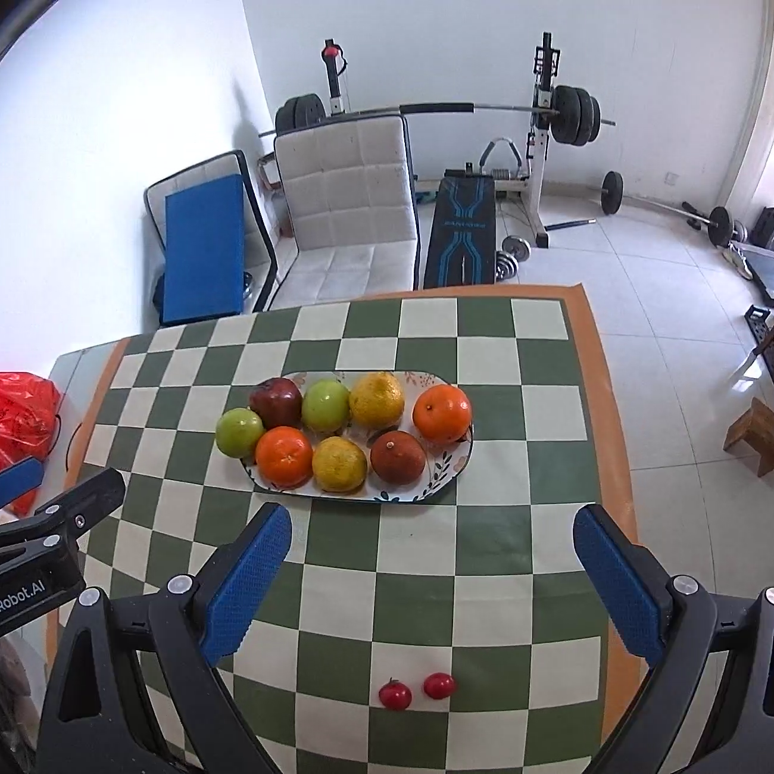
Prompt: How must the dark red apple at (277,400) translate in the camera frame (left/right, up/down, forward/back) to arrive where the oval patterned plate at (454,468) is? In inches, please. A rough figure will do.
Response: right by 7 in, down by 3 in, back by 0 in

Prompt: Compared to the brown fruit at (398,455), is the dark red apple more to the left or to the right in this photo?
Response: left

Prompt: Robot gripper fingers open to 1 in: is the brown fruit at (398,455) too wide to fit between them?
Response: yes

